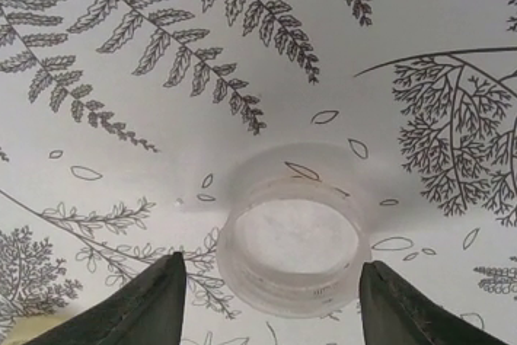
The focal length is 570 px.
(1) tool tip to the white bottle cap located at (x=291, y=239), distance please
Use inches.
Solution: About 0.6 inches from the white bottle cap located at (x=291, y=239).
